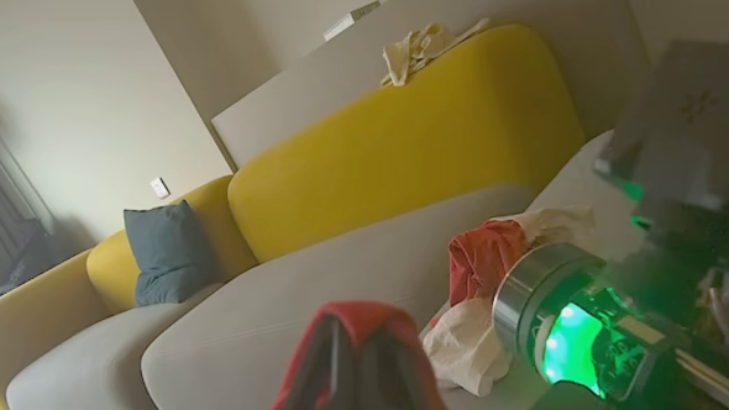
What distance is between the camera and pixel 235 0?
2.45 m

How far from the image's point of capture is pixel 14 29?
285.7cm

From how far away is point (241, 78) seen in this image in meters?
2.60

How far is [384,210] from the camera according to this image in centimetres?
169.8

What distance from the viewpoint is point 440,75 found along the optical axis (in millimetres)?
1467

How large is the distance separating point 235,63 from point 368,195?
1164mm

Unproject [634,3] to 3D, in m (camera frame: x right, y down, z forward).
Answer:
(0.718, -0.538, 1.653)

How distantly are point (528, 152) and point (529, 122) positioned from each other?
0.222ft

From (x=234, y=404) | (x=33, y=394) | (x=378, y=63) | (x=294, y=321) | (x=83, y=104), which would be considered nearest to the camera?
(x=294, y=321)

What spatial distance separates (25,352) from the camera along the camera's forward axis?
260.9 cm

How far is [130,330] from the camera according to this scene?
198.5 cm

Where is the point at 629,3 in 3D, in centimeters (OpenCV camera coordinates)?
(70.6, -53.9, 165.5)

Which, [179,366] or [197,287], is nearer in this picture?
[179,366]

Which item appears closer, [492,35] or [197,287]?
[492,35]

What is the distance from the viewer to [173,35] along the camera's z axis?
2.43m

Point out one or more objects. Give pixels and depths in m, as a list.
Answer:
- yellow-backed sofa (388, 143): 1.604 m

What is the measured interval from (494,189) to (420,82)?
0.33 meters

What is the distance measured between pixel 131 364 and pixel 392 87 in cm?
112.5
